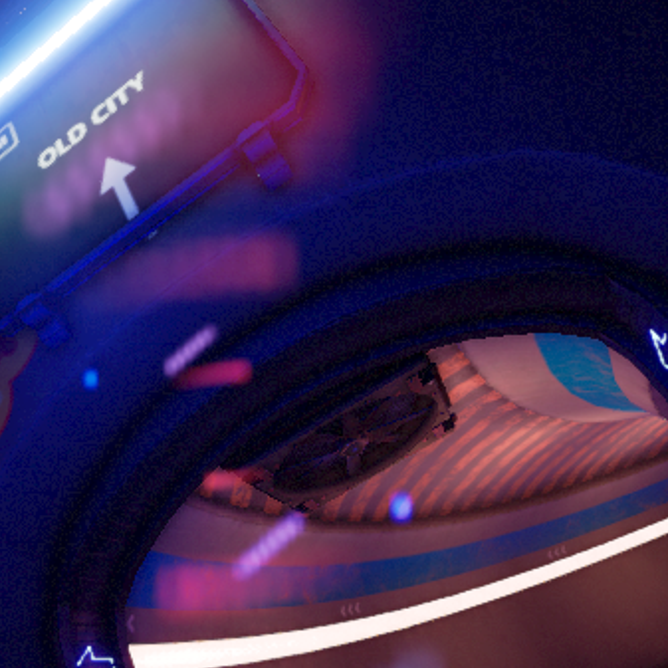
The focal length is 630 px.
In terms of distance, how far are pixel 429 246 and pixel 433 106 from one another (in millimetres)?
2504

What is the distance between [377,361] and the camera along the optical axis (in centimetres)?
1501

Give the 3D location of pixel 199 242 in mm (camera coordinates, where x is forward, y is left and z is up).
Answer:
(11680, 2498, 1612)

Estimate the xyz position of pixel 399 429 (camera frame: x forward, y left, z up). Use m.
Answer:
(19.83, -1.91, -3.00)

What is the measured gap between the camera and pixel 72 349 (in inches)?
455

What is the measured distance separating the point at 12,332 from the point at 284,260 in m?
5.42

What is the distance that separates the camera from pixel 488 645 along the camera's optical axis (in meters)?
30.5

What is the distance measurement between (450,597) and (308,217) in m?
26.1

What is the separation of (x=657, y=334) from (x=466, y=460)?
1552 cm

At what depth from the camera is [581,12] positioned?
1118 cm

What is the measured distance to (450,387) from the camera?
65.4ft

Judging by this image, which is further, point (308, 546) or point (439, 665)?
point (439, 665)

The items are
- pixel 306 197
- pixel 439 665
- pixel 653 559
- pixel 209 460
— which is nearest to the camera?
pixel 306 197

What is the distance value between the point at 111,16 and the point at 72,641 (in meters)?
13.6

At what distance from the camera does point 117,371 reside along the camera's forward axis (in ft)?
40.0

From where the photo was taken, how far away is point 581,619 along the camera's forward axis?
3490cm

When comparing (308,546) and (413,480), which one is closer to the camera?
(308,546)

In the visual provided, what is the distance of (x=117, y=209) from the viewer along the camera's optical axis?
1181cm

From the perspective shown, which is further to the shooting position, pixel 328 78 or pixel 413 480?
pixel 413 480

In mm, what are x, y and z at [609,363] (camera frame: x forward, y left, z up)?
(16565, -6398, -869)

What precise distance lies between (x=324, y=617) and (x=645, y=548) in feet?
80.1

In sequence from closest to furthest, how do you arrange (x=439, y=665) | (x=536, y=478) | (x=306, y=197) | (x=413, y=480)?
(x=306, y=197)
(x=413, y=480)
(x=439, y=665)
(x=536, y=478)

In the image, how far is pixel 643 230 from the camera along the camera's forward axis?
10763 millimetres
